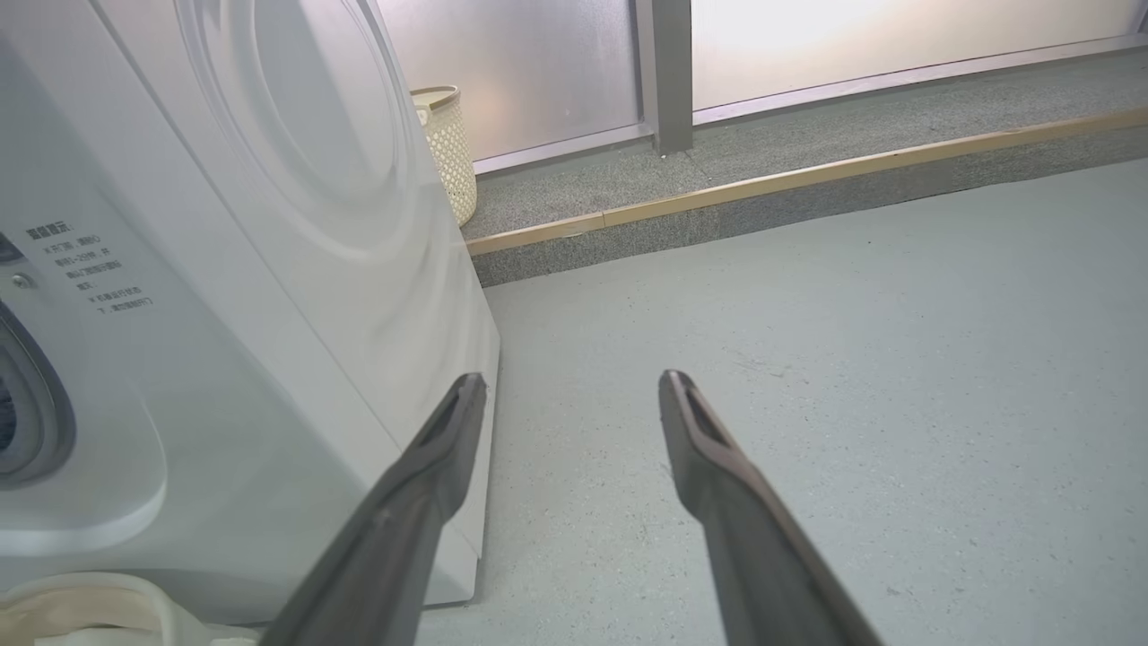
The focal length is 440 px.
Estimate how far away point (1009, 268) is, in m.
0.74
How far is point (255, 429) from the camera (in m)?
0.28
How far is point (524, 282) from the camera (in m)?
1.00
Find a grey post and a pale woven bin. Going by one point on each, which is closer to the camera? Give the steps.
Grey post: at (671, 73), depth ≈ 96.0 cm
Pale woven bin: at (436, 100), depth ≈ 81.9 cm
Compare the depths: 81.9 < 96.0
Closer to the camera: pale woven bin
